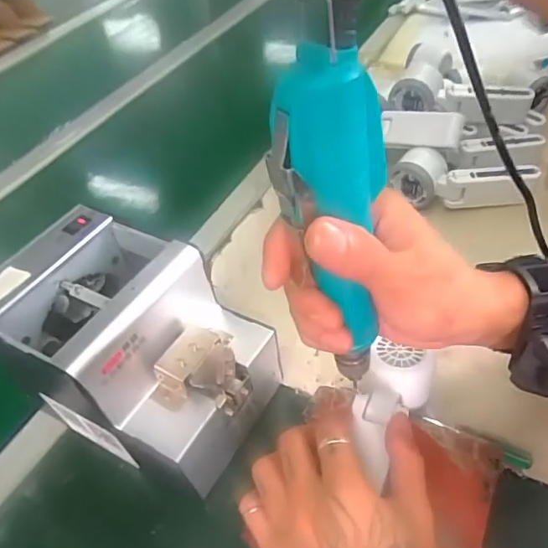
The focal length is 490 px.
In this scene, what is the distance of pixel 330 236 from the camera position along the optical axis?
211 millimetres

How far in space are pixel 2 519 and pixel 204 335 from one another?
0.212 metres

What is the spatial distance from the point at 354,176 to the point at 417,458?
0.187 metres

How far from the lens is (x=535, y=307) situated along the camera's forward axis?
0.280 m

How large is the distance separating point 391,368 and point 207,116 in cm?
85.2

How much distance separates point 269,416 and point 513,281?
234 mm

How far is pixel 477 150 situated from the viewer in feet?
1.887

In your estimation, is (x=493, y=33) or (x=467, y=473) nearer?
(x=467, y=473)

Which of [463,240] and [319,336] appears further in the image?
[463,240]

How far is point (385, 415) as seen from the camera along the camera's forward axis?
34.1cm

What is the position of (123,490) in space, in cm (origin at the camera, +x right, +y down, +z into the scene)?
(-11.8, 17.2, 38.6)

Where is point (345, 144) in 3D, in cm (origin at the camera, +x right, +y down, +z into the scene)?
(3.0, -5.2, 20.3)

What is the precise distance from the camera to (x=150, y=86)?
3.159 feet

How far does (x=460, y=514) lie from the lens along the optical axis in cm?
30.5

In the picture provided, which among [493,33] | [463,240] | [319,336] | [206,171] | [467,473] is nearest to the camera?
[319,336]

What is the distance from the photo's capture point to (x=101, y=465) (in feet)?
1.314

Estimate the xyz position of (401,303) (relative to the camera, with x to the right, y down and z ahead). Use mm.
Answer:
(64, 15, 238)

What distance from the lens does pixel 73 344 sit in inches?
12.14

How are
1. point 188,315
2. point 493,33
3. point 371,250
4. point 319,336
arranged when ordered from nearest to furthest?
point 371,250 < point 319,336 < point 188,315 < point 493,33

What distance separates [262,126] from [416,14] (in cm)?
39.2

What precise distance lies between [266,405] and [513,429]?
0.675ft

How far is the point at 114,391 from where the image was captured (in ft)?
1.145

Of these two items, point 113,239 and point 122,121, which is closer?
point 113,239
